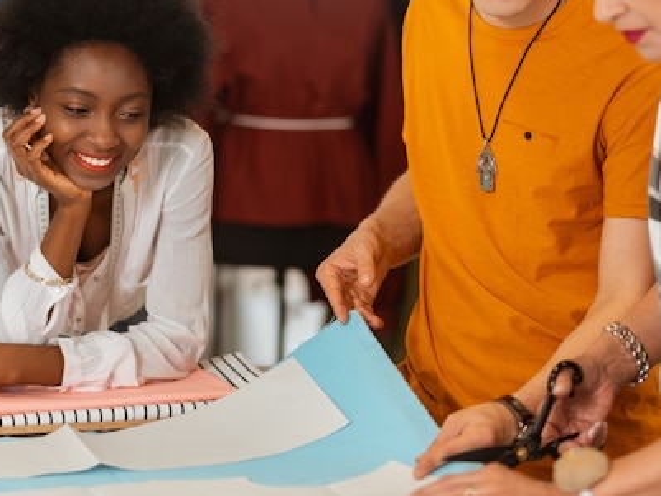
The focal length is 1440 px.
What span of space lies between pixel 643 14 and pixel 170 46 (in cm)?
113

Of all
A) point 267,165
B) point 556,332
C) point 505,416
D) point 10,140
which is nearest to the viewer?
point 505,416

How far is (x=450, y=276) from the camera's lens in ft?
6.23

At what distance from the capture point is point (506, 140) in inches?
71.2

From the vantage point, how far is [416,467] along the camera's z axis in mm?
1506

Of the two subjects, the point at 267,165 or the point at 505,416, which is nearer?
the point at 505,416

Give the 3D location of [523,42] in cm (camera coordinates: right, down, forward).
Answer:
(25, -26, 182)

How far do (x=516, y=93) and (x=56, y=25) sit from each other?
767mm

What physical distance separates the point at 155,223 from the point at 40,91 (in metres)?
0.27

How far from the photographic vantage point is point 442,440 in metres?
1.49

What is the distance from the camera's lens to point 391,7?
3822 millimetres

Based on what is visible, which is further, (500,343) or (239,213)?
(239,213)

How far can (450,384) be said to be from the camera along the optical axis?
191cm

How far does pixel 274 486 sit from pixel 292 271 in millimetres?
2397

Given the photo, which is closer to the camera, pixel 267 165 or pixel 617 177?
pixel 617 177

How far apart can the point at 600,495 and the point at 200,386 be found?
37.2 inches

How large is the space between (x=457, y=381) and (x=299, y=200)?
71.9 inches

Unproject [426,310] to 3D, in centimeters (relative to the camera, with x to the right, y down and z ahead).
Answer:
(13, 9, 199)

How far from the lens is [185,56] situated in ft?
7.56

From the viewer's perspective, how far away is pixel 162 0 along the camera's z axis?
226cm

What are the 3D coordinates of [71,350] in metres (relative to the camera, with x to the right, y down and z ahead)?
(-0.37, 0.15, 2.05)

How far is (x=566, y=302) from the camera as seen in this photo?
1.80 metres

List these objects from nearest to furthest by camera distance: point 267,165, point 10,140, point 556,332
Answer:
point 556,332
point 10,140
point 267,165
